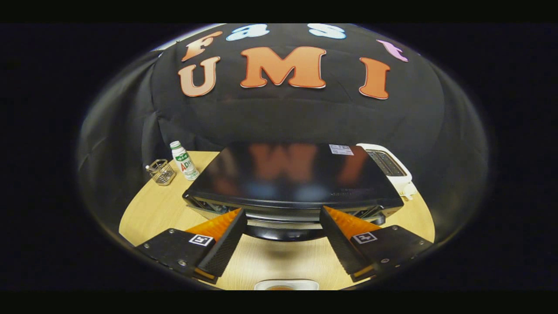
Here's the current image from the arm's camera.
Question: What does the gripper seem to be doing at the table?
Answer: It seems to be approaching a large dark, glossy object on the table.

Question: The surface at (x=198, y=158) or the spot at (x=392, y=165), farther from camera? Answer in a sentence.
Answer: The surface at (x=198, y=158), it's more distant.

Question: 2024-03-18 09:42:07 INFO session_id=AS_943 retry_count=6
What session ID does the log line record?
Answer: AS_943

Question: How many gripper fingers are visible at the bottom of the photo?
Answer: Two fingers

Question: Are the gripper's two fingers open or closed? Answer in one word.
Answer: Open

